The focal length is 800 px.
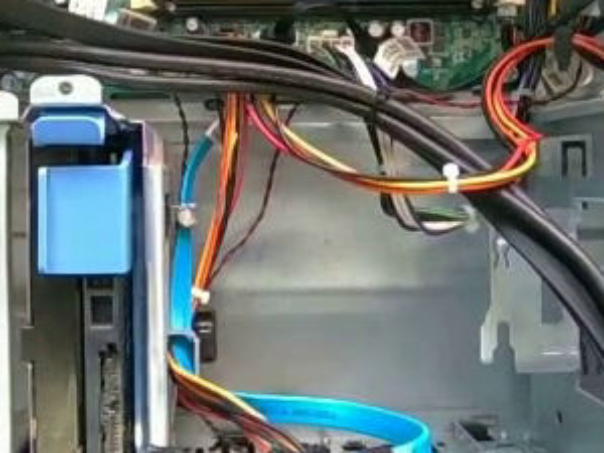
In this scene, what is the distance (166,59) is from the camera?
258 mm

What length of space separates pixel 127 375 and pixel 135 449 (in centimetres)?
1.9

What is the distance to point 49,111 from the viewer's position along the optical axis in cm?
19.0

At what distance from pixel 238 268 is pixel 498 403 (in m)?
0.130

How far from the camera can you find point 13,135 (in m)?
0.194

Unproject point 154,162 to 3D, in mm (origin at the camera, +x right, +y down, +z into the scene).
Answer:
(-40, -17, 213)

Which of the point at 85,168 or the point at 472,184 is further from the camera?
the point at 472,184

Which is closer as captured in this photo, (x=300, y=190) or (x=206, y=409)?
(x=206, y=409)

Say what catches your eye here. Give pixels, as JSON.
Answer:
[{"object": "blue data cable", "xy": [329, 421]}]

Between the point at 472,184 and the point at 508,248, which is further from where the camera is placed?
the point at 508,248

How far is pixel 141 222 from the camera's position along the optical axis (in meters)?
0.203

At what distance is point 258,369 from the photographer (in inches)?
14.12

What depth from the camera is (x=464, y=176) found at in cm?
25.6

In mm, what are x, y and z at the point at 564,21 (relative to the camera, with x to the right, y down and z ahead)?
(108, -85, 333)

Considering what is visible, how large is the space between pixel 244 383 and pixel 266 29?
0.509ft

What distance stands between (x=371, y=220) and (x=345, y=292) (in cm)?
3.4

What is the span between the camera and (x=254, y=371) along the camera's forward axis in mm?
359

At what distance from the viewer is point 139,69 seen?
258 mm
